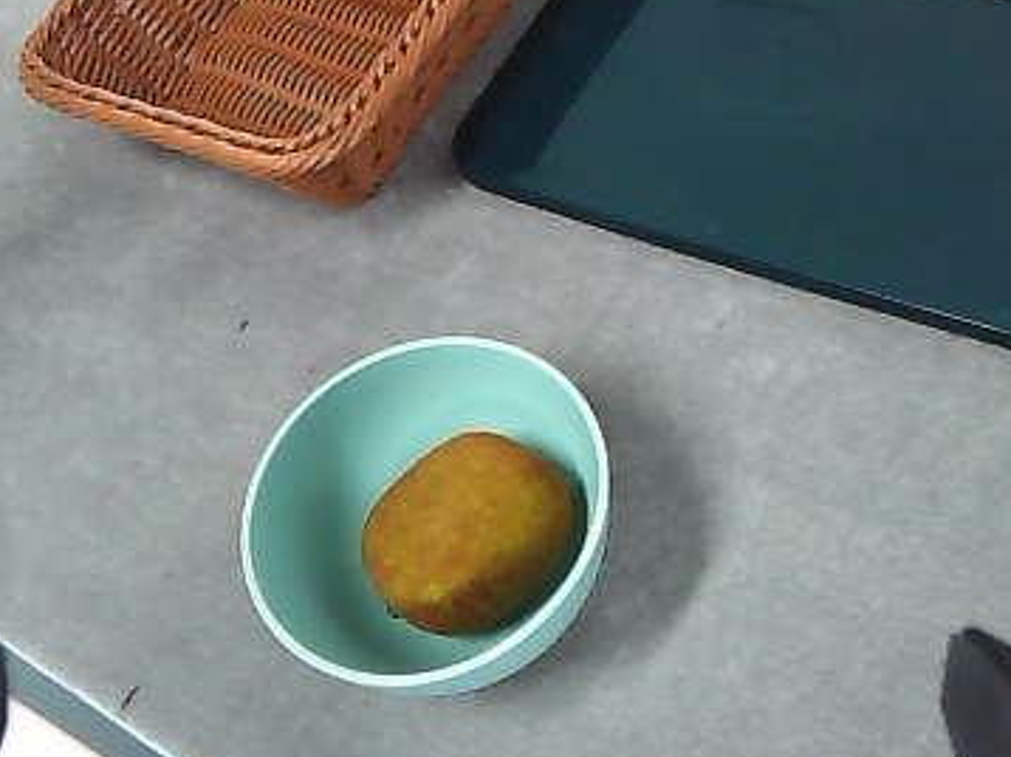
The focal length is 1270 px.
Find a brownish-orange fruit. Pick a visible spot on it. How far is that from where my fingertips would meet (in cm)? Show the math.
Where the fingertips would meet: at (484, 672), depth ≈ 12.3 cm
Brownish-orange fruit: at (470, 529), depth ≈ 39.5 cm
Ahead = object depth - fingertip depth = 39.5 - 12.3 = 27.2 cm
Right of the fingertips ≈ -0.2 cm
Down from the fingertips ≈ 2.1 cm
Total distance = sqrt(ahead^2 + right^2 + down^2) = sqrt(27.2^2 + (-0.2)^2 + 2.1^2) = 27.3 cm
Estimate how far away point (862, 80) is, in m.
0.500
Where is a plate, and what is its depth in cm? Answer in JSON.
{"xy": [851, 120], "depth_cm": 49.1}
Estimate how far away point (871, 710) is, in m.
0.376
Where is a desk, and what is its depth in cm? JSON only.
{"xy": [114, 312], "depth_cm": 55.3}
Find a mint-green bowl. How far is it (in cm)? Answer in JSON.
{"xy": [306, 501], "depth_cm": 42.8}
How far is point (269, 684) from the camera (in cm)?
43.7
